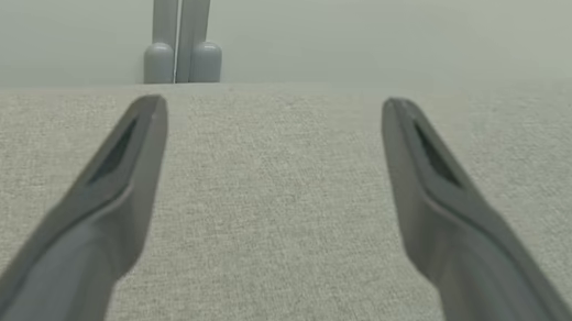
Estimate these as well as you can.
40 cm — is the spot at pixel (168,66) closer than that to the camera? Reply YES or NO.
NO.
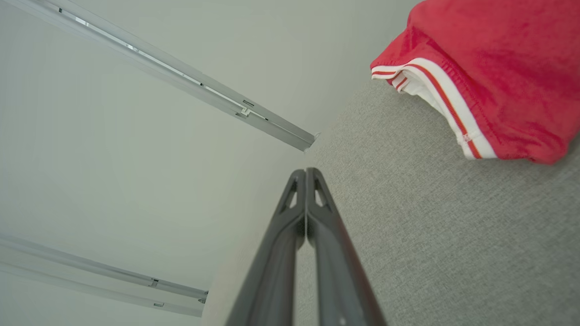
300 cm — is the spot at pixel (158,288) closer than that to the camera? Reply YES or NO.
YES.
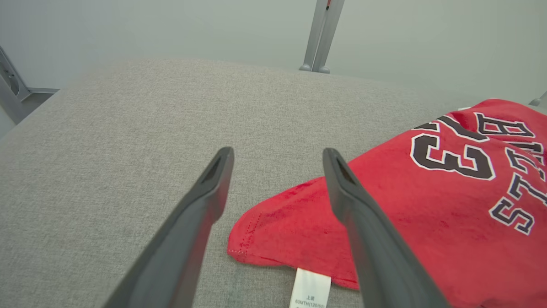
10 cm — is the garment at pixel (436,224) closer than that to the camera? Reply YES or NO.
NO.
